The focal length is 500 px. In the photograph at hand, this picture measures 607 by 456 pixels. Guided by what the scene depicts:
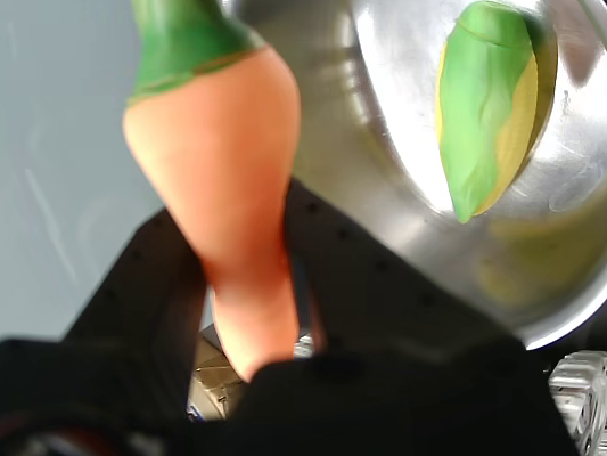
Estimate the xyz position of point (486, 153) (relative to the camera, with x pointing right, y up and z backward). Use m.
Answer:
(0.088, 0.036, -0.221)

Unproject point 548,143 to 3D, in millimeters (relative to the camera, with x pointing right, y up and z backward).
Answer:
(132, 45, -232)

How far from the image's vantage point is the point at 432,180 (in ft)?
0.96

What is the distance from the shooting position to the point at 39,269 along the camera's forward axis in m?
0.42

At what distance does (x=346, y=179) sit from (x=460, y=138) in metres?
0.09

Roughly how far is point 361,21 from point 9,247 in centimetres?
36.3

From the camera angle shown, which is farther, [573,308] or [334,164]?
[334,164]

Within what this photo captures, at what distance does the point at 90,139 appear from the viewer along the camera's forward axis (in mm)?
425

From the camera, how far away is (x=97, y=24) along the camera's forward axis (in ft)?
1.30

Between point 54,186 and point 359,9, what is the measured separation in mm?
315

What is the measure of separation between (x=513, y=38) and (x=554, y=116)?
0.06 metres

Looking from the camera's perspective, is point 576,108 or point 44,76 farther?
point 44,76

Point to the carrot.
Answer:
(219, 143)

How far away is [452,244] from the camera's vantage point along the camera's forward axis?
283 millimetres

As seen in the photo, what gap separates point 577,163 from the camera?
22.3 centimetres

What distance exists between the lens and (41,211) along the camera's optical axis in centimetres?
40.7

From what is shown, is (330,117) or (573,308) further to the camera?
(330,117)

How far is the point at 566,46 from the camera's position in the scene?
0.650 feet

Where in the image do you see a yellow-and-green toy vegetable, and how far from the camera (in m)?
(487, 108), 0.205 m
